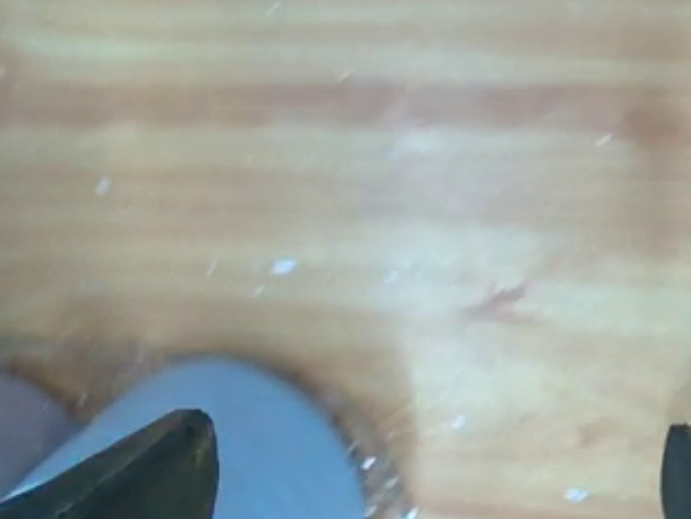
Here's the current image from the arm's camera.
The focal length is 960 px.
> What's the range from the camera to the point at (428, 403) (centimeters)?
Around 33 centimeters.
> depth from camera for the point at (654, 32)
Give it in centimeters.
About 27 centimeters from the camera.
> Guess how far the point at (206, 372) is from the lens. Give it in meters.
0.34 meters or so.
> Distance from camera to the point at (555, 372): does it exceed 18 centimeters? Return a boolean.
True
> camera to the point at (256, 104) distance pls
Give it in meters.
Depth: 0.32 meters.
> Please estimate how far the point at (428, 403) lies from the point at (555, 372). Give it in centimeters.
Around 5 centimeters, point to point.
